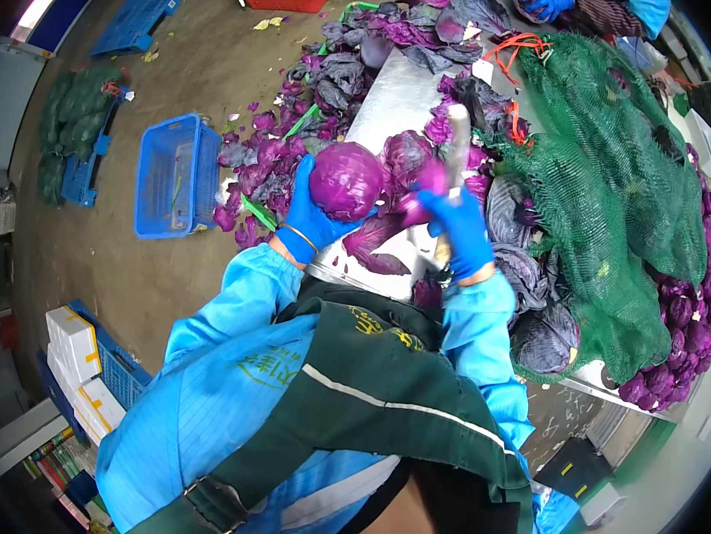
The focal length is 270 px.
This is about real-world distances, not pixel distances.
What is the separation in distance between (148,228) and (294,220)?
1285mm

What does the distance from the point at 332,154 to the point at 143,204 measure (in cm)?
130.6

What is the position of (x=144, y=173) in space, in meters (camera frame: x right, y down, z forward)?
(-1.068, -0.474, 1.018)

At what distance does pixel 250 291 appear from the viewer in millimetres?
344

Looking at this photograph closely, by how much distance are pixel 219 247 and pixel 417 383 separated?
1.39 metres

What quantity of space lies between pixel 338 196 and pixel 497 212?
32.0 centimetres

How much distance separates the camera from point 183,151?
4.066ft

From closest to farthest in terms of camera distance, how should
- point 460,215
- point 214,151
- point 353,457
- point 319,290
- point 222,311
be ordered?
point 353,457
point 460,215
point 222,311
point 319,290
point 214,151

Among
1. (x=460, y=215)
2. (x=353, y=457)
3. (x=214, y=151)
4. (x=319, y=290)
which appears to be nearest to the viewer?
(x=353, y=457)

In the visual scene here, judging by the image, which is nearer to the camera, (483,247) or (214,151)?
(483,247)

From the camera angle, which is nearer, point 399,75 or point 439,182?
point 439,182

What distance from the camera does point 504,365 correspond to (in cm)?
30.6

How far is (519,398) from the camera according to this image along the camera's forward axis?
0.28 m

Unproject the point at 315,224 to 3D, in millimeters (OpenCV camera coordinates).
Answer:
(-55, -59, 376)

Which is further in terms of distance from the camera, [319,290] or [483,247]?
[319,290]

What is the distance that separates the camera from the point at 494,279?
29.8cm

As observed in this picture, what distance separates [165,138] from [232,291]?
134.8 cm

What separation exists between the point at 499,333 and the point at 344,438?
0.24 m

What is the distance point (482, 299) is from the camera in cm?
29.3

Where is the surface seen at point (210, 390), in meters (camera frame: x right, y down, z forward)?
(-0.093, 0.080, 0.144)

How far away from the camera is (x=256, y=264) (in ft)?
1.09

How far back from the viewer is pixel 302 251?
0.37m

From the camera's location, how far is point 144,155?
978 mm
